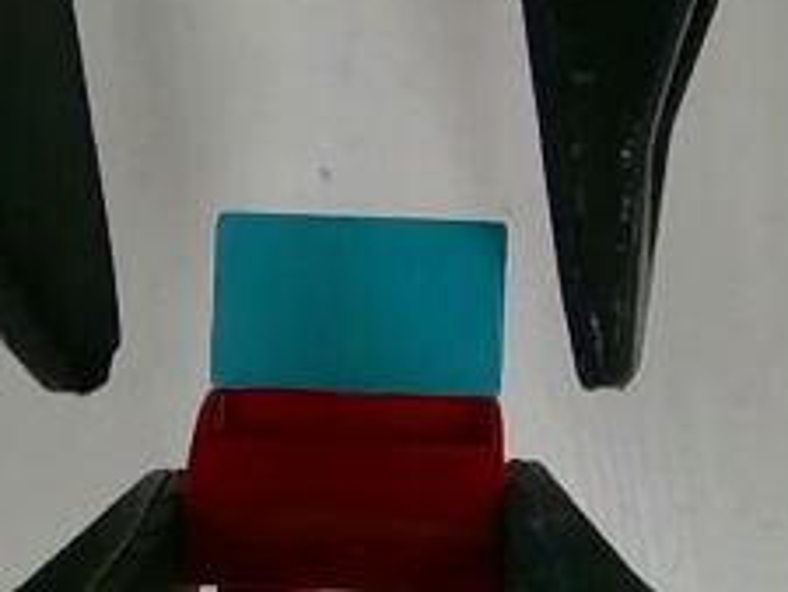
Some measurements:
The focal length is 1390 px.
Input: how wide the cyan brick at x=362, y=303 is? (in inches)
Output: 0.8 inches.
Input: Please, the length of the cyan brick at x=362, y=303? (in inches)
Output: 1.2 inches.
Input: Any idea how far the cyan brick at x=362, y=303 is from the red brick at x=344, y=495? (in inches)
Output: 0.9 inches.
